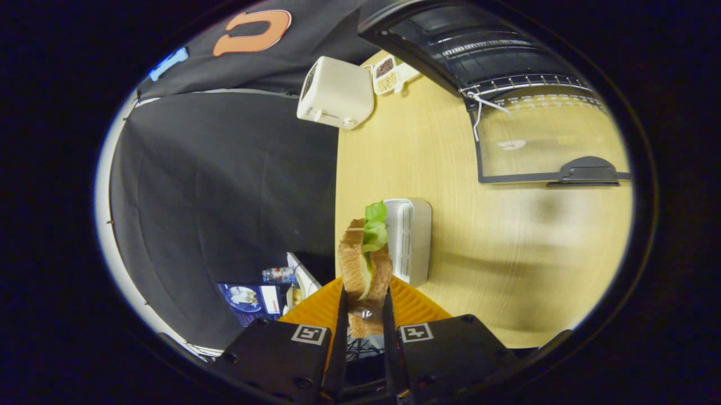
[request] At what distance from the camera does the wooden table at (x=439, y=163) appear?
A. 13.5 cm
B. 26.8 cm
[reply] B
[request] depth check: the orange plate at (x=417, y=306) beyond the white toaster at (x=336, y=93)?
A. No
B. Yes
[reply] A
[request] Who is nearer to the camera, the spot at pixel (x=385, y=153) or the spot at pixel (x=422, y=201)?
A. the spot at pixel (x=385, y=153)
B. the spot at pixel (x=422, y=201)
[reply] B
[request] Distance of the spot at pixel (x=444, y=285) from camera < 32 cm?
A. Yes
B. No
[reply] A
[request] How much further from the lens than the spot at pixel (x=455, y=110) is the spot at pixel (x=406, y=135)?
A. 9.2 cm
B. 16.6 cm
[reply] A
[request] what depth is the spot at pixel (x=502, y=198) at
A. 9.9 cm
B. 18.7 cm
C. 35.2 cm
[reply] B
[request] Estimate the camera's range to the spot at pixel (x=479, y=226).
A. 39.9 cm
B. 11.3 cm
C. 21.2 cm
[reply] C
